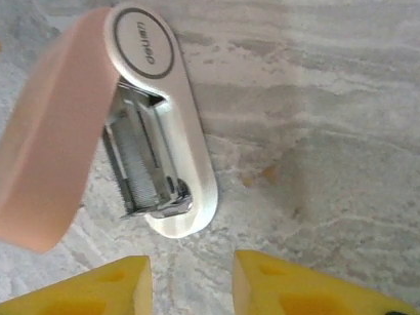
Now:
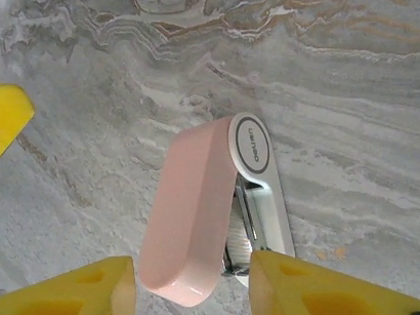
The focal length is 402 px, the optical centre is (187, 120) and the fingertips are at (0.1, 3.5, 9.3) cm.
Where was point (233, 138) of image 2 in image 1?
[110, 32]
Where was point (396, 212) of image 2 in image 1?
[333, 102]
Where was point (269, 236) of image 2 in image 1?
[179, 163]
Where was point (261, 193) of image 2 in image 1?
[165, 108]
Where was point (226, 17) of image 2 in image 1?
out of view
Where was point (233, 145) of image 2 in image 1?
[110, 41]
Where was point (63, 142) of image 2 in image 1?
out of view
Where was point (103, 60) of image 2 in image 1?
out of view
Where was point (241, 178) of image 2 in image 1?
[131, 87]
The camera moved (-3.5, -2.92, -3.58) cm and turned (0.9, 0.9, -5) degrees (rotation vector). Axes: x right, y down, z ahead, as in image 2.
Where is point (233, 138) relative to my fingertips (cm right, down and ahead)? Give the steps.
In image 1: (110, 32)
Lens distortion: small
Without the rotation = (110, 32) rotated by (-0.9, -0.9, 5) degrees = (111, 32)
Disparity in x = 111 - 233 = -122 px
Pixels from centre = 111 - 187 = -76 px
Depth = (focal length * move right - pixels from centre * move ahead) / disparity = (402 * (-3.5) - (-76) * (-3.58)) / (-122) = (-1407 - 272.08) / (-122) = -1679.08 / (-122) = 13.8 cm
Right of the camera = (x - centre x) * depth / focal length = (233 - 187) * 13.8 / 402 = 1.6 cm
Down from the camera = (y - centre y) * depth / focal length = (138 - 120) * 13.8 / 402 = 0.6 cm
Offset = (right, down, depth) - fingertips = (1.6, 0.6, 13.8) - (0.1, 3.5, 9.3) = (1.5, -2.9, 4.5) cm
Would closing now pinch that exact spot? no
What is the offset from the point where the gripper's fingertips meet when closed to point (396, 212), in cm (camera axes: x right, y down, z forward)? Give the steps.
In image 1: (333, 102)
Lens distortion: small
Without the rotation = (333, 102) rotated by (-0.9, -0.9, 5) degrees = (327, 121)
Disparity in y = 121 - 212 = -91 px
Pixels from centre = 121 - 120 = 1 px
Depth = (focal length * move down - pixels from centre * move ahead) / disparity = (402 * (-2.92) - 1 * (-3.58)) / (-91) = (-1173.84 - (-3.58)) / (-91) = -1170.26 / (-91) = 12.9 cm
Right of the camera = (x - centre x) * depth / focal length = (396 - 187) * 12.9 / 402 = 6.7 cm
Down from the camera = (y - centre y) * depth / focal length = (212 - 120) * 12.9 / 402 = 3.0 cm
Offset = (right, down, depth) - fingertips = (6.7, 3.0, 12.9) - (0.1, 3.5, 9.3) = (6.6, -0.5, 3.6) cm
Would closing now pinch that exact spot? no
